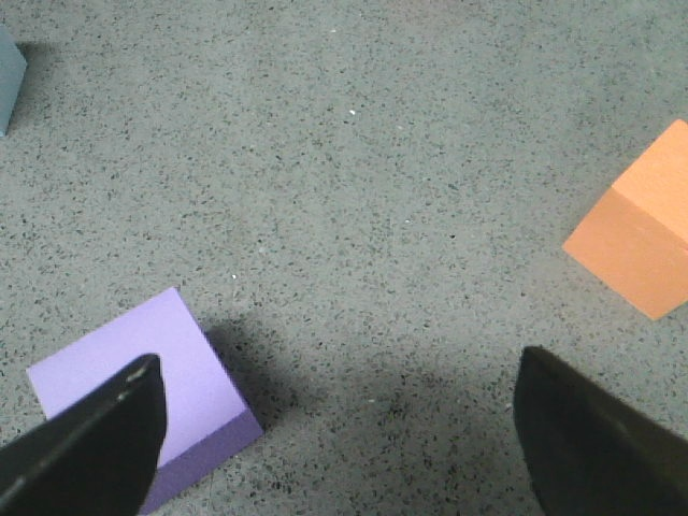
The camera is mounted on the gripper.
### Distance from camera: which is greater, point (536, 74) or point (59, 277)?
Point (536, 74).

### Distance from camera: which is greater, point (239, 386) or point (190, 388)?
Point (239, 386).

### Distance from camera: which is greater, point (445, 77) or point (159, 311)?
Point (445, 77).

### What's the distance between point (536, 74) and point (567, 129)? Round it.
Approximately 0.05 m.

